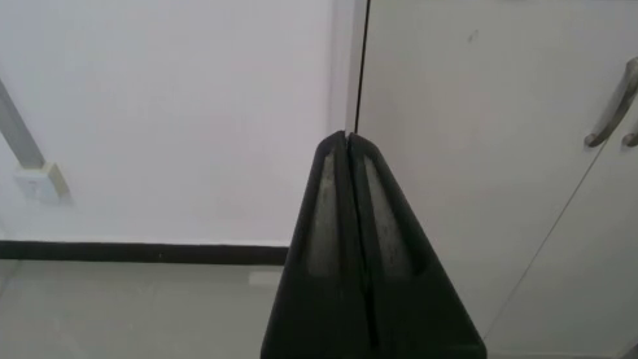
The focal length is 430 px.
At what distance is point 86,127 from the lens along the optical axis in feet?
2.408

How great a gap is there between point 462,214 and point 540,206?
3.49 inches

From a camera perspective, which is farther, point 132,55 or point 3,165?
point 3,165

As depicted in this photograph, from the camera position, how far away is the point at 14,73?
0.661 m

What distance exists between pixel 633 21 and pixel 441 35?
16.1 centimetres

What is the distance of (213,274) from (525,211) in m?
0.718

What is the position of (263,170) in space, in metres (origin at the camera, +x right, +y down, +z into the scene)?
(-0.109, -0.018, 0.809)

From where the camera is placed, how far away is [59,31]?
618 millimetres

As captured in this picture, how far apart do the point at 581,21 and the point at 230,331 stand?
0.833 meters

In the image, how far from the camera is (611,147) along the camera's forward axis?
42.7 cm

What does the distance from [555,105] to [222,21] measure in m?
0.464

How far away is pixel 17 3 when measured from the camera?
0.590 meters

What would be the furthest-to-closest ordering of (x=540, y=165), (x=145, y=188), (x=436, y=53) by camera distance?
(x=145, y=188) > (x=540, y=165) > (x=436, y=53)

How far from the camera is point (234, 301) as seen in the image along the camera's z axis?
3.100 feet

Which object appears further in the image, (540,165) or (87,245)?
(87,245)

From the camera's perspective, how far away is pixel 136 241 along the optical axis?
95.1cm

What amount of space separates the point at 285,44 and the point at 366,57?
326 millimetres

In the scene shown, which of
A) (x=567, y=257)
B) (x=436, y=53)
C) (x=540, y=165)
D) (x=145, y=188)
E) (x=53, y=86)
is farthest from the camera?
(x=145, y=188)

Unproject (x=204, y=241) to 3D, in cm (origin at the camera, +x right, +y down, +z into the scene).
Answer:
(-26.6, 14.2, 95.6)

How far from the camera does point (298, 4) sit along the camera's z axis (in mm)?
598

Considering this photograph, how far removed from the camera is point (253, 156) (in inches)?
30.91

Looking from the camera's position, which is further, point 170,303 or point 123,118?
point 170,303

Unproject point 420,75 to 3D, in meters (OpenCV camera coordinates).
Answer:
(0.087, -0.090, 0.359)
